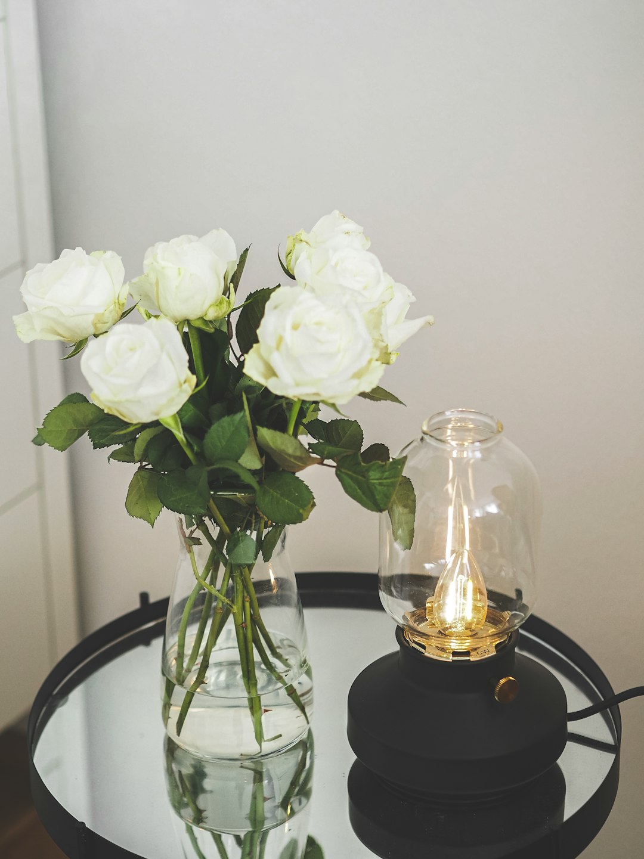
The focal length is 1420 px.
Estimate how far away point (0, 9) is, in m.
1.21
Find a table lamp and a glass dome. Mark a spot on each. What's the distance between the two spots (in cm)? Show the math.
Table lamp: pixel (461, 625), depth ~ 94.5 cm
Glass dome: pixel (463, 539), depth ~ 94.2 cm
Difference across the image ~ 5.7 cm
Depth difference = 94.5 - 94.2 = 0.3 cm
Straight-line distance = sqrt(difference across the image**2 + depth difference**2) = sqrt(5.7**2 + 0.3**2) = 5.7 cm
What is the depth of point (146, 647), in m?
1.15
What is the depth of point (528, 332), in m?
1.17
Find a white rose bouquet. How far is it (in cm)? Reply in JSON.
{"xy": [229, 391], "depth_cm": 87.3}
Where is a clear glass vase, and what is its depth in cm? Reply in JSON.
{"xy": [235, 647], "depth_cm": 94.8}
